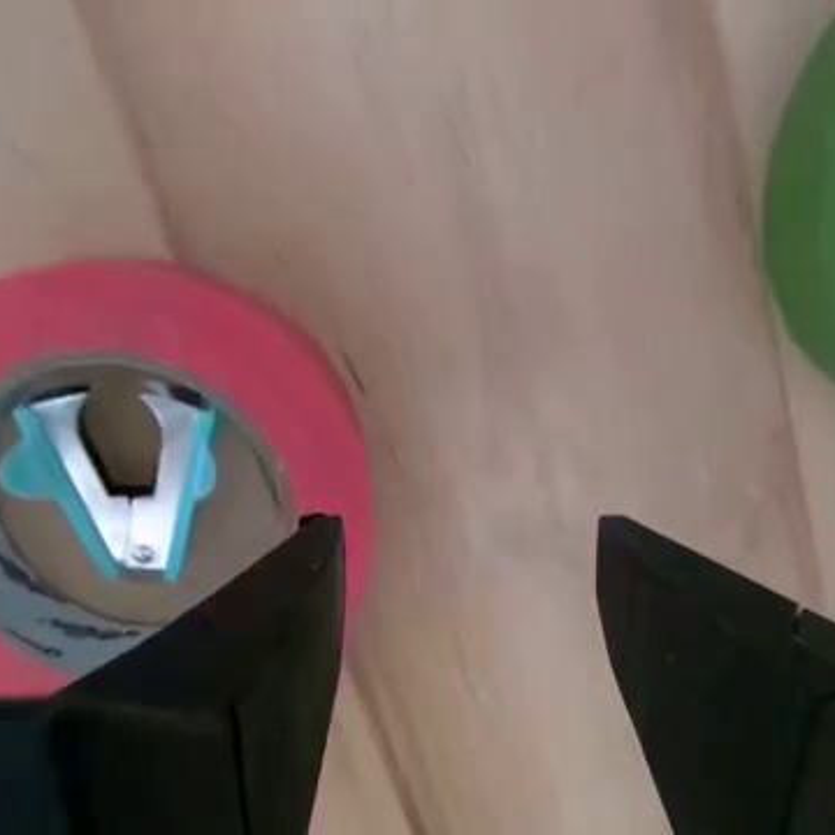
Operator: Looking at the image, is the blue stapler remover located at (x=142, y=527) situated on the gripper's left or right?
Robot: left
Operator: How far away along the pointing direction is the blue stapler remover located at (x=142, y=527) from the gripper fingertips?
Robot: about 6 centimetres
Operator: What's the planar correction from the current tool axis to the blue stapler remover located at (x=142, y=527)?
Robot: left: 7 centimetres and down: 3 centimetres
